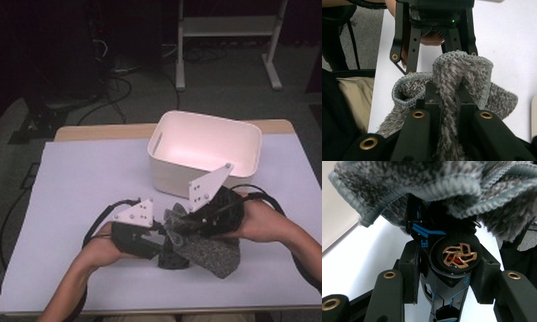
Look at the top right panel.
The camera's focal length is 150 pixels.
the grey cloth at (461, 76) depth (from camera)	88 millimeters
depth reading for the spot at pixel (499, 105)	106 millimeters
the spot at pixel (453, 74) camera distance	85 millimeters
